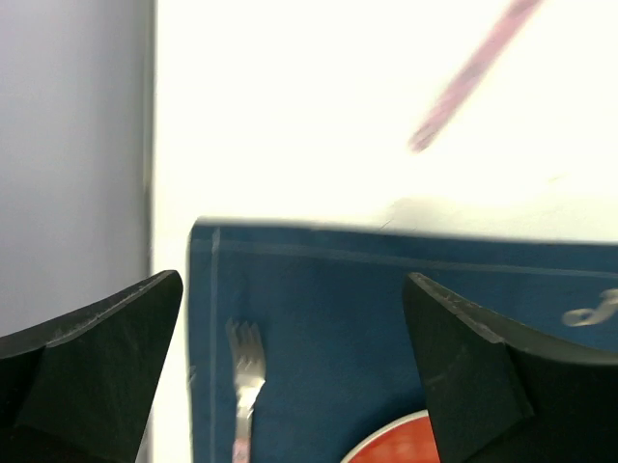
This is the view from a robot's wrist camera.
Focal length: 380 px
the small fork located at (245, 370) offset from gripper (L/R) (centimetres; positive means right)	-4
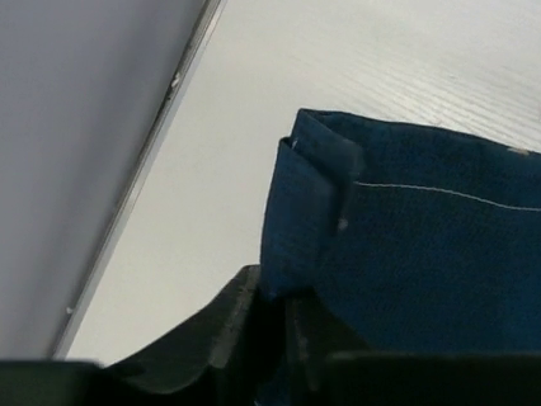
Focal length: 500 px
the metal rail located at (183, 86) offset from gripper (L/R) (centimetres; positive means right)	-6
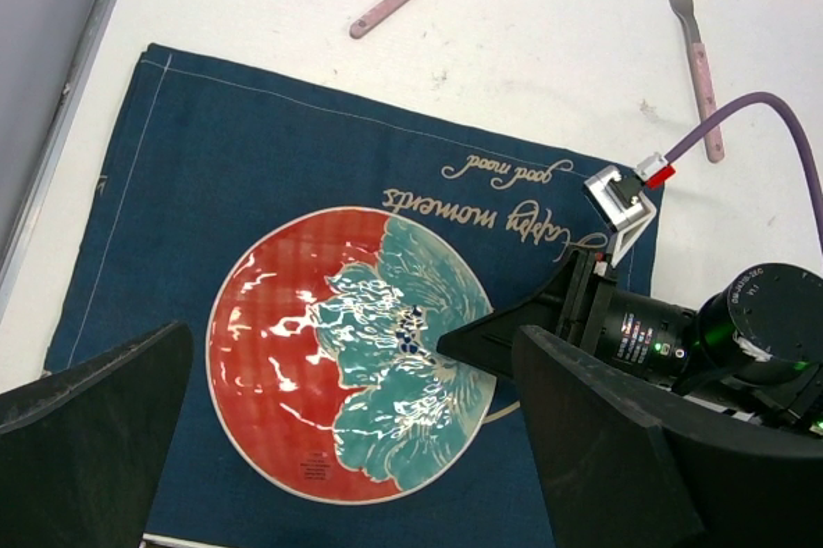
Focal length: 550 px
the plate located at (309, 347) offset from gripper (L/R) (centimetres; positive means right)	-4
